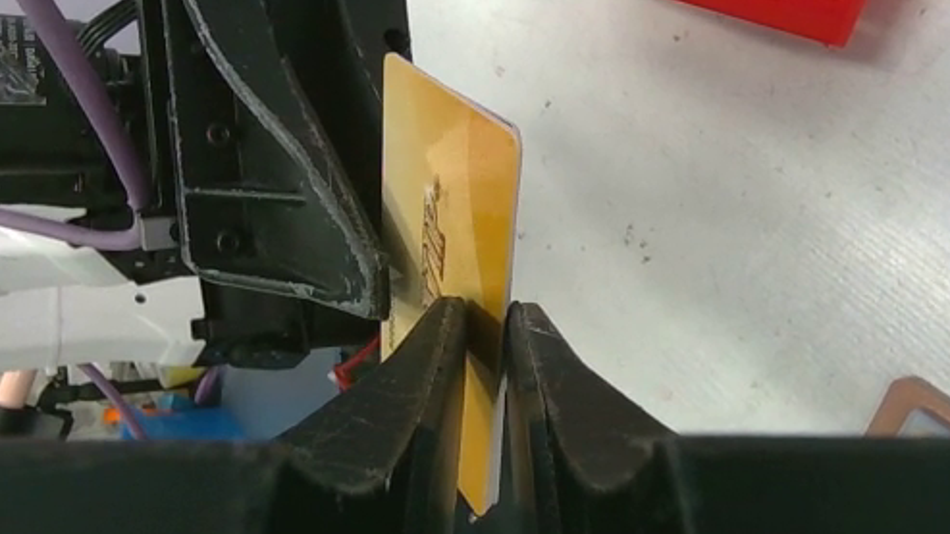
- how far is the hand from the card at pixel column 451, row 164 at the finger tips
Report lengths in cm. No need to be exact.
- About 3 cm straight-line.
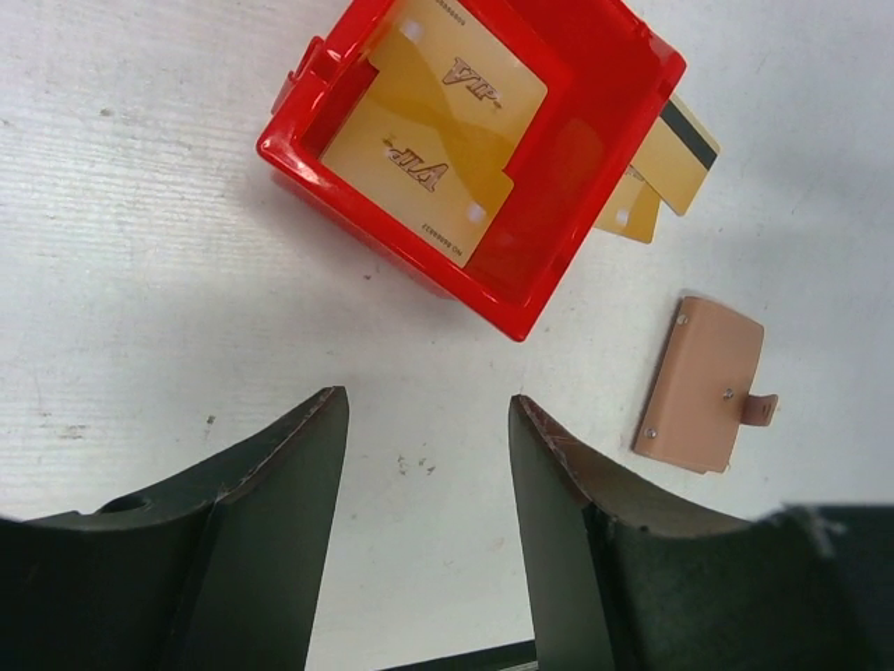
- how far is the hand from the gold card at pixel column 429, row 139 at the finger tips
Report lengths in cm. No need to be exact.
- About 16 cm straight-line.
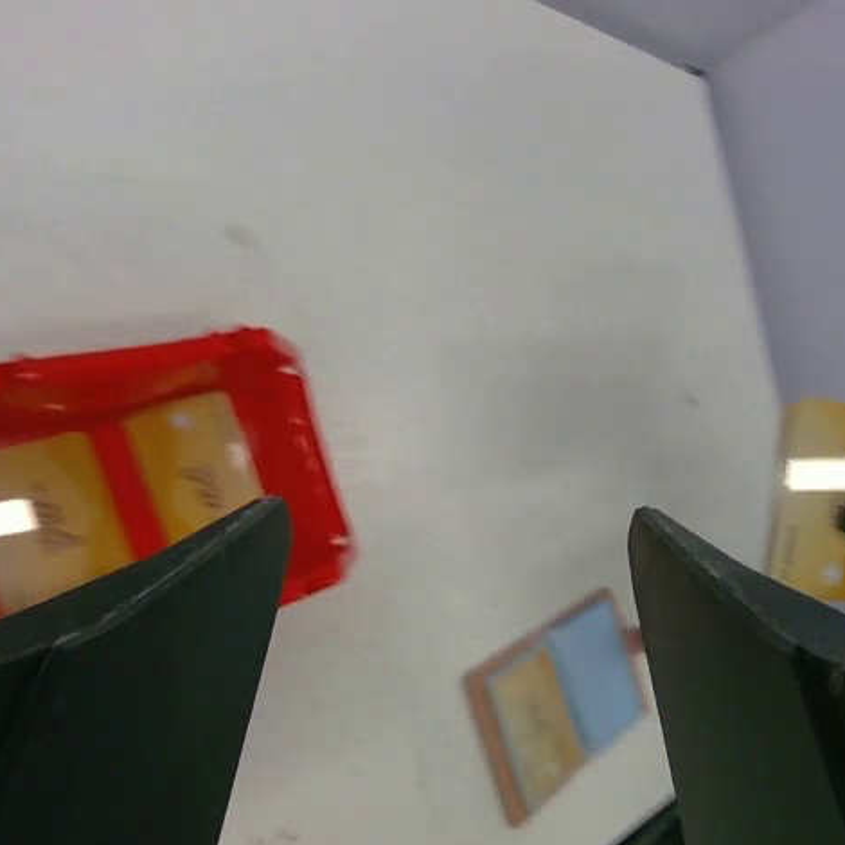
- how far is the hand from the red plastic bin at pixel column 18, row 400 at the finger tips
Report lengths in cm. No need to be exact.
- About 21 cm straight-line.
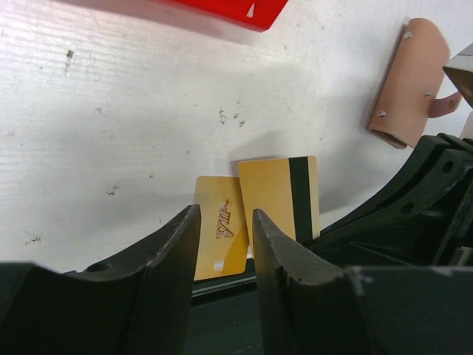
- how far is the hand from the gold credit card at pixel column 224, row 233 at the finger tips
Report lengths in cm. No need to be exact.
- About 9 cm straight-line.
